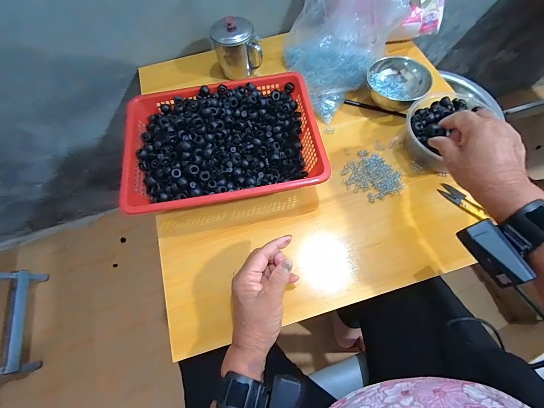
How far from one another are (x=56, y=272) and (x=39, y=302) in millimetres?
98

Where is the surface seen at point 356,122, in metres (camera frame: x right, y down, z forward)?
(0.159, -0.153, 0.518)

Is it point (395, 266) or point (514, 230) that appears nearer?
point (514, 230)

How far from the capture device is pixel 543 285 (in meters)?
0.277

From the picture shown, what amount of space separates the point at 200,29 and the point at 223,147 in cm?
31.8

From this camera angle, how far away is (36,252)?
923 millimetres

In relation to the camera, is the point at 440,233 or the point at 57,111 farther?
the point at 57,111

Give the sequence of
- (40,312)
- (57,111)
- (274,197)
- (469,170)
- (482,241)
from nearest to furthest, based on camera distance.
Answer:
(482,241)
(469,170)
(274,197)
(57,111)
(40,312)

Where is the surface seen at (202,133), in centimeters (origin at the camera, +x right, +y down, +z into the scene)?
(-10.8, -10.9, 42.3)

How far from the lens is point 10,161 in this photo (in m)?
0.751

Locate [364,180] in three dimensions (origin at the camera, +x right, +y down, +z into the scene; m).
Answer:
(0.154, -0.039, 0.459)

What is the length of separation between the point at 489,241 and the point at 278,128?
0.326 meters

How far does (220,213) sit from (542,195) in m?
0.404

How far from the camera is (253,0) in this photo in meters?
0.583

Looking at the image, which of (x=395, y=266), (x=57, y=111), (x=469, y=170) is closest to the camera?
(x=469, y=170)

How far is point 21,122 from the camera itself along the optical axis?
656 mm

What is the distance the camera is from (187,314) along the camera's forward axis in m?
0.380

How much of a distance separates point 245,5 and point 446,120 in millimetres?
474

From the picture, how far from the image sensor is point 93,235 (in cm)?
94.3

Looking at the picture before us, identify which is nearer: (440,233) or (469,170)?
(469,170)

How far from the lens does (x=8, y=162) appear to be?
752 millimetres

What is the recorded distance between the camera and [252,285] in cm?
33.5

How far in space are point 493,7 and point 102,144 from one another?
1.165 metres
